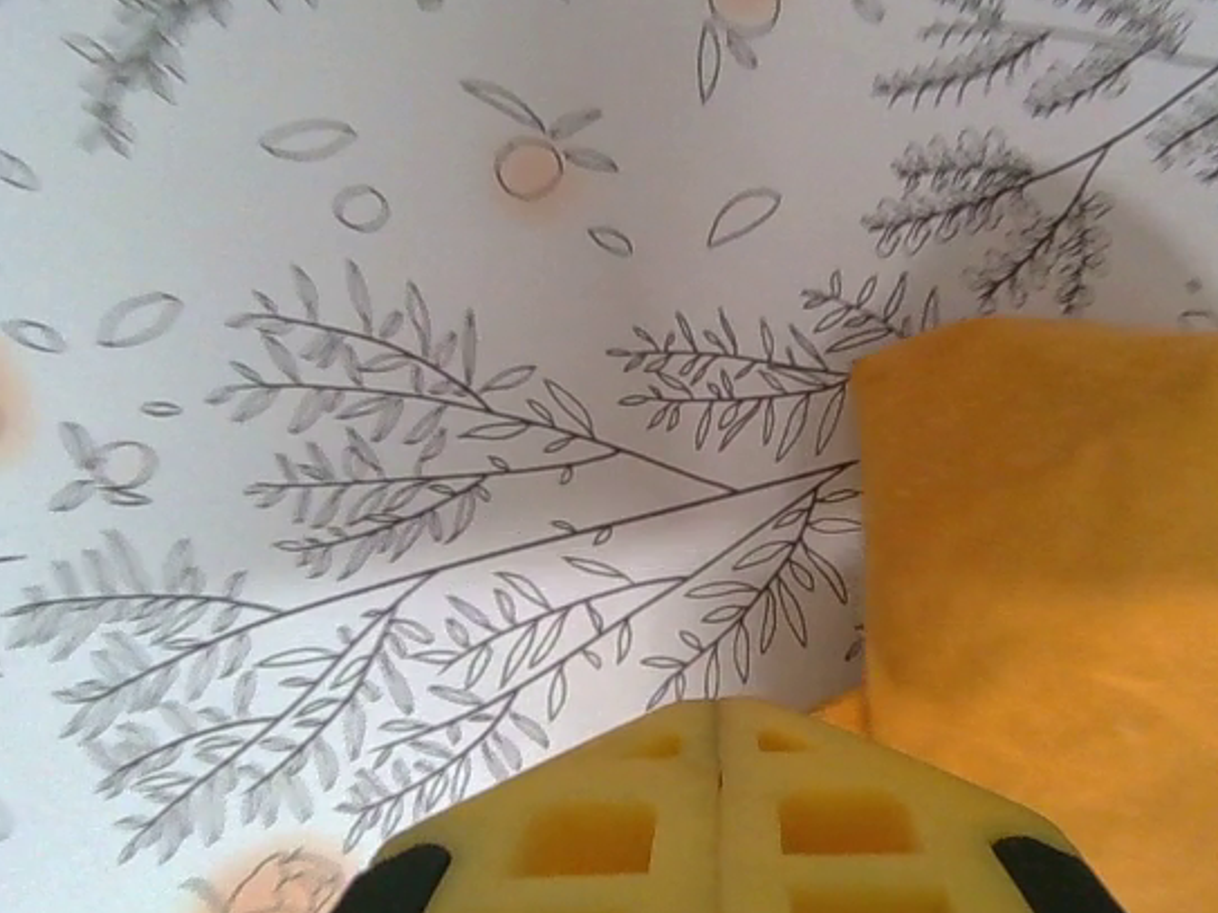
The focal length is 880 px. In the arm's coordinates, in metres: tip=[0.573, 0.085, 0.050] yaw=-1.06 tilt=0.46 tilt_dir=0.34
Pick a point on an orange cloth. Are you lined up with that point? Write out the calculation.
Orange cloth: at (1140, 622)
Spot straight below the gripper: (697, 669)
Error right in the image ~ 0.058 m
Error up in the image ~ 0.007 m
Image right, in the arm's axes = (cos(yaw), sin(yaw)) = (cos(-1.06), sin(-1.06)) = (0.489, -0.872)
Image up, in the arm's axes = (-sin(yaw), cos(yaw)) = (0.872, 0.489)
Move = error right * image right + error up * image up = 0.058 * (0.489, -0.872) + 0.007 * (0.872, 0.489) = (0.034, -0.047) m
Target = tip + move = (0.573, 0.085) + (0.034, -0.047) = (0.607, 0.038) m
Distance to move = sqrt(0.034**2 + (-0.047)**2) = 0.058 m
Lined up (within 0.02 m)? 0.058 >= 0.02, so no
